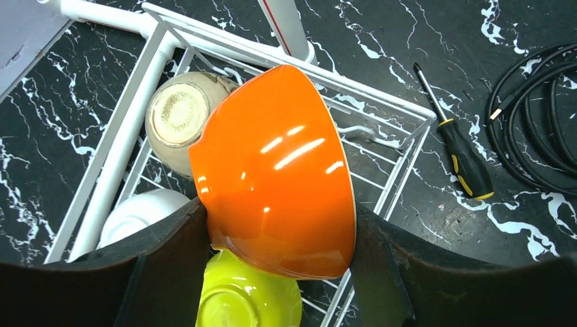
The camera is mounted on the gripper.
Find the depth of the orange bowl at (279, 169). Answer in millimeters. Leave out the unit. 110
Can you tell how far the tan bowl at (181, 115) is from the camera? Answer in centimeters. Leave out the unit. 26.3
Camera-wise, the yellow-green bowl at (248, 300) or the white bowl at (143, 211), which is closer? yellow-green bowl
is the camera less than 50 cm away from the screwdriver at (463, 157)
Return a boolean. true
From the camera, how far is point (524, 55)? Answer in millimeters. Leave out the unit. 300
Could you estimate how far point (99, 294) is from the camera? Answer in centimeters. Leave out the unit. 5.4
